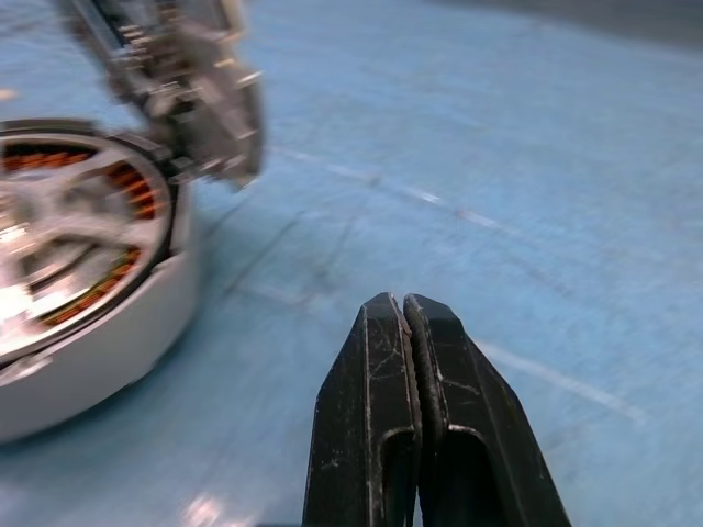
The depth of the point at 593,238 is 6.7 in.
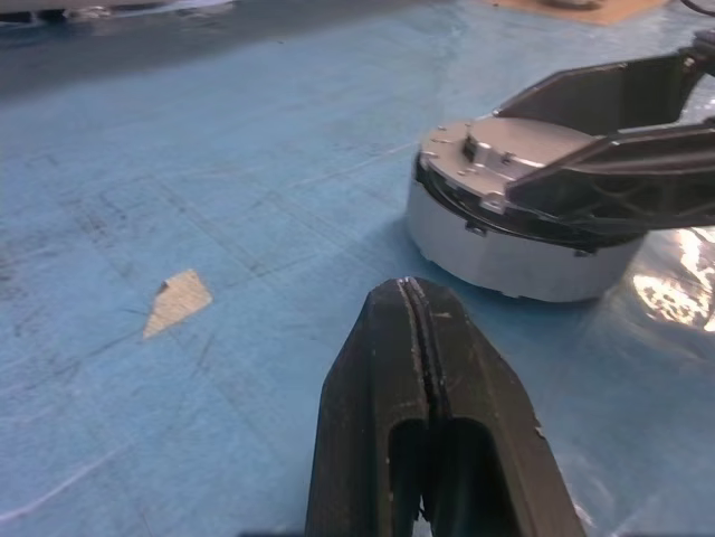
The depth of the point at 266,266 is 7.3 in.
